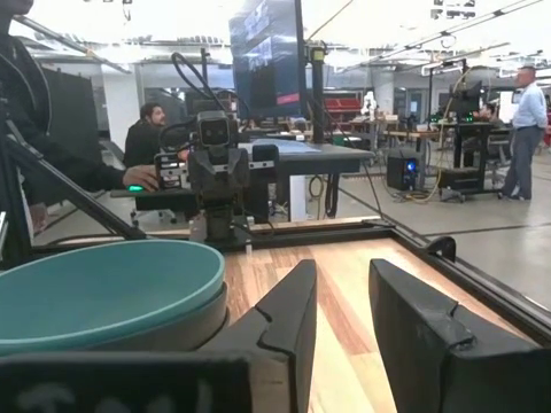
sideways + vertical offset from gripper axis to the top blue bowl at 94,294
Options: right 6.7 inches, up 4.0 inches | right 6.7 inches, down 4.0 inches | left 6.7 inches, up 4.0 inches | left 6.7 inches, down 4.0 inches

left 6.7 inches, down 4.0 inches

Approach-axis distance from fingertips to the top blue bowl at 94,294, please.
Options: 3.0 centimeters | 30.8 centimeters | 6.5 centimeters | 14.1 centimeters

14.1 centimeters

